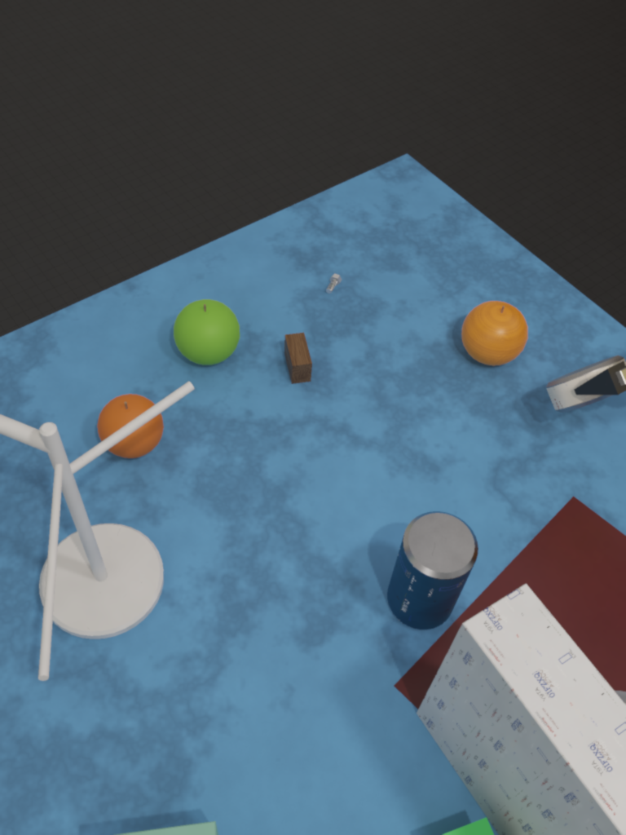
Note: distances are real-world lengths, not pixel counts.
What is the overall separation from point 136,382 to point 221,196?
1.40m

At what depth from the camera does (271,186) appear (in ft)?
7.46

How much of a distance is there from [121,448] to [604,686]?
51.9cm

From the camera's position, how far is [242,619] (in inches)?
31.29

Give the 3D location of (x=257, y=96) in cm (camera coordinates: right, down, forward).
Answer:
(-17.1, -98.1, 252.0)

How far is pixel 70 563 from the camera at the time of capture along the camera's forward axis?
805 mm

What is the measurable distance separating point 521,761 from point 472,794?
0.14m

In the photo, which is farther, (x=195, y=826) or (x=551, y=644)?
(x=195, y=826)

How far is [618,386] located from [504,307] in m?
0.20

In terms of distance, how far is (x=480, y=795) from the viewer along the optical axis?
0.69 m

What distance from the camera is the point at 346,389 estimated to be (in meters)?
0.97

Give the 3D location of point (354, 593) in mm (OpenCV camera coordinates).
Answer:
(41, 174, 816)

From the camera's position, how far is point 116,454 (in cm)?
87.1

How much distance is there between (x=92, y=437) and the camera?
909 mm

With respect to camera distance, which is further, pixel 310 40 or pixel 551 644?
pixel 310 40

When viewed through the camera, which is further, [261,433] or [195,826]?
[261,433]

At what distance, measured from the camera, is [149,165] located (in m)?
2.30
